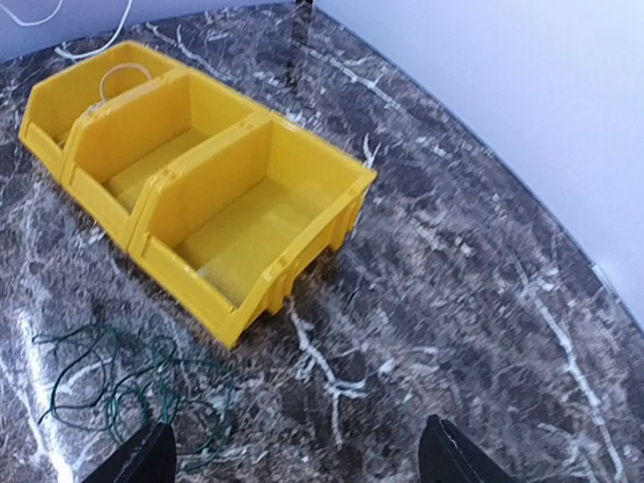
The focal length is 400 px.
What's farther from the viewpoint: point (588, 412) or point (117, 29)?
Point (117, 29).

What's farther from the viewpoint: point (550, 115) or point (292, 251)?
Point (550, 115).

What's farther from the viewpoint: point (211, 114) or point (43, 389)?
Point (211, 114).

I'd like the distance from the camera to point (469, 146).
52.2 centimeters.

